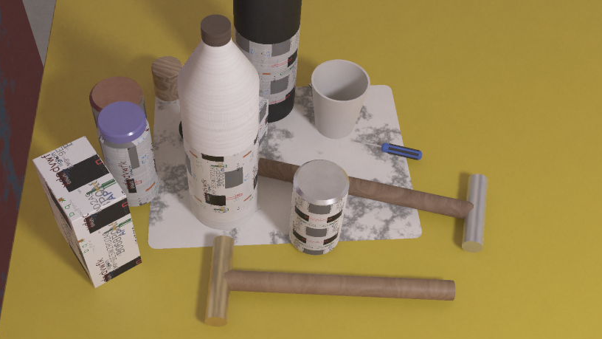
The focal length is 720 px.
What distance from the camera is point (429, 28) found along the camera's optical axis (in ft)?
3.910

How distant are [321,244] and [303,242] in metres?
0.022

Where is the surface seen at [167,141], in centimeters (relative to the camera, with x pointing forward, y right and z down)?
(101.6, -18.8, -4.0)

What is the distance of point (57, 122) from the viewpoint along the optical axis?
102.6 cm

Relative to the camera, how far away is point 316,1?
1215 millimetres

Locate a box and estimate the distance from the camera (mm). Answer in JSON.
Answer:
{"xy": [89, 210], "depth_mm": 766}

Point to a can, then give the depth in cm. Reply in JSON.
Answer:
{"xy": [318, 206], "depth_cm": 82.5}

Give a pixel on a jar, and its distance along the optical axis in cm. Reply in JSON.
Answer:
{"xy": [128, 151], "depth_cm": 84.9}

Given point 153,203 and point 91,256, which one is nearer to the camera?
point 91,256

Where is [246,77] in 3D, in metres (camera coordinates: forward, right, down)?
(0.752, -0.057, -0.096)

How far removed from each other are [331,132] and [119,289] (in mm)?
362

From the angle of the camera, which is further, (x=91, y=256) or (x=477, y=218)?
(x=477, y=218)

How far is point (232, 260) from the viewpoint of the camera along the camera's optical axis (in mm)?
888

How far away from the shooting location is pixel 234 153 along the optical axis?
2.664 feet

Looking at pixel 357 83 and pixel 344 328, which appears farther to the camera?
pixel 357 83

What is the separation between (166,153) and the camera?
3.290 ft

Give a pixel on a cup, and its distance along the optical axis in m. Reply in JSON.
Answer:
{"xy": [338, 87], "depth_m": 1.035}

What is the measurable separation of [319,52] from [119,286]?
1.611 ft

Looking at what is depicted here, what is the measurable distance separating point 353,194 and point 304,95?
0.651ft

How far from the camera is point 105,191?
781 mm

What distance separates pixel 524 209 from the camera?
982 mm
